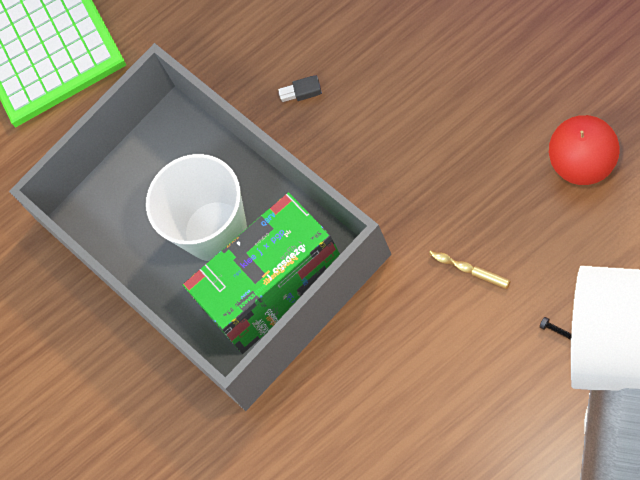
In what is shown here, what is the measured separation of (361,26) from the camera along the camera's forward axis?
62.93 inches

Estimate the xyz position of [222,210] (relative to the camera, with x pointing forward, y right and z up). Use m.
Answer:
(1.547, -0.094, 0.028)

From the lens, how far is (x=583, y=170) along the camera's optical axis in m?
1.446

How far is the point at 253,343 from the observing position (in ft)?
4.892

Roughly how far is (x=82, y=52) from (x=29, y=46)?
0.059 metres

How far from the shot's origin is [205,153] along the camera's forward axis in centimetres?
157.8

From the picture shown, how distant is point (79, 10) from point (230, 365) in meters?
0.421

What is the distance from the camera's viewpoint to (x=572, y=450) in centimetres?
140.2

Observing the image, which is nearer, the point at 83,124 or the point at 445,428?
the point at 445,428

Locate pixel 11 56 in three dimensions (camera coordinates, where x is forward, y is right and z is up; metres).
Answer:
(1.647, -0.317, 0.189)

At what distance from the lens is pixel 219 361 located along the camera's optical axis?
1495mm

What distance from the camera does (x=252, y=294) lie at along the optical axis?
4.698 ft

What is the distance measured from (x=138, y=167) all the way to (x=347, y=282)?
0.263 meters

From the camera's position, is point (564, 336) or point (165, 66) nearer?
point (564, 336)

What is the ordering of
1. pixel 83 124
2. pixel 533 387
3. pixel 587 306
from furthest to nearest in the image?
pixel 83 124
pixel 533 387
pixel 587 306

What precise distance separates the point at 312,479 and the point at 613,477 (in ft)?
1.314

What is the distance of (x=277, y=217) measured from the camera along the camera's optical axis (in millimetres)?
1455
